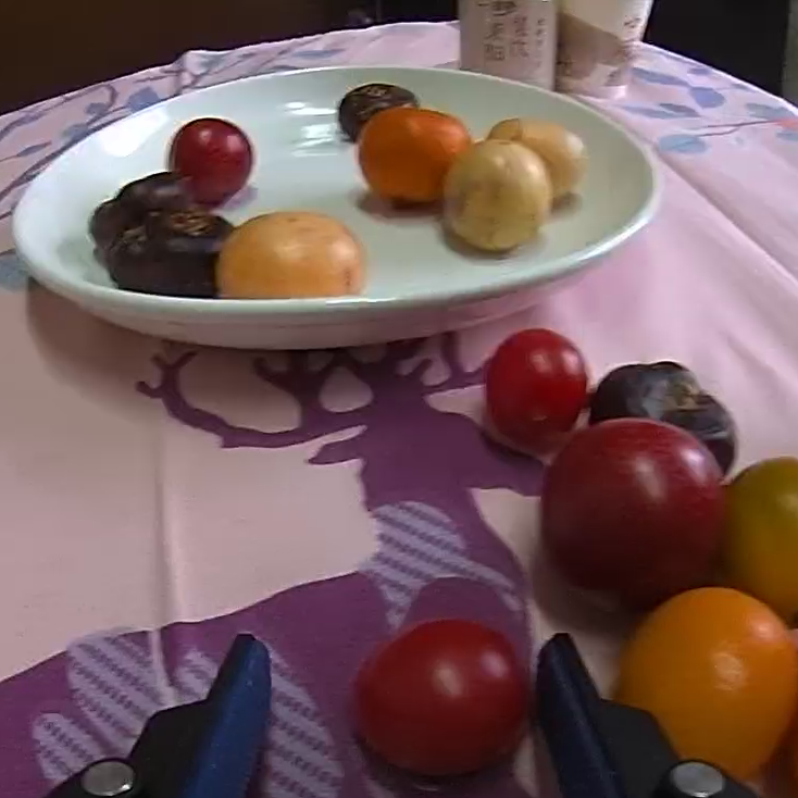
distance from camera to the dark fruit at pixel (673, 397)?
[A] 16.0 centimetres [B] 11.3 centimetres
[A] 16.0 centimetres
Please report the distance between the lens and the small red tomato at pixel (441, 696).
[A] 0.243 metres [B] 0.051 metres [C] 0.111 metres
[C] 0.111 metres
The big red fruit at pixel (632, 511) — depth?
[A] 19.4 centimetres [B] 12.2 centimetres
[B] 12.2 centimetres
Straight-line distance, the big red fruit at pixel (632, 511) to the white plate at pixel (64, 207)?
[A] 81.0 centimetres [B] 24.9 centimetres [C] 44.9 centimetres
[B] 24.9 centimetres
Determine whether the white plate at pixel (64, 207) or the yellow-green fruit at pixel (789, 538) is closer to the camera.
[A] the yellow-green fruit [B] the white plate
[A] the yellow-green fruit
